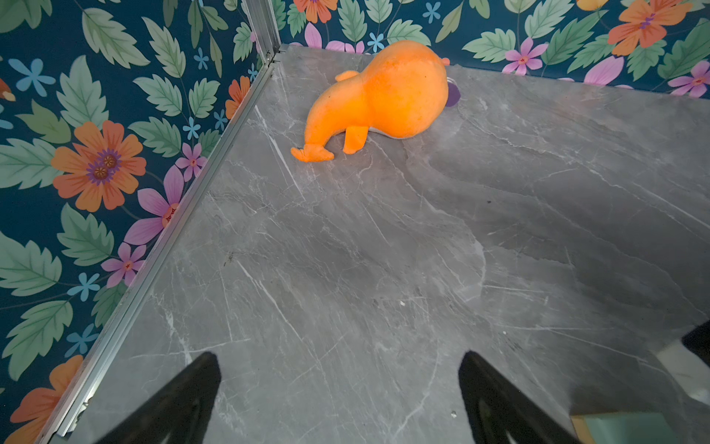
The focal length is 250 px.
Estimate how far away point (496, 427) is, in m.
0.083
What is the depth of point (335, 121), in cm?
34.8
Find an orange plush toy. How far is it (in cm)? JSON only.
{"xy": [390, 99], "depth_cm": 31.2}
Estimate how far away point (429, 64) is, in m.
0.302
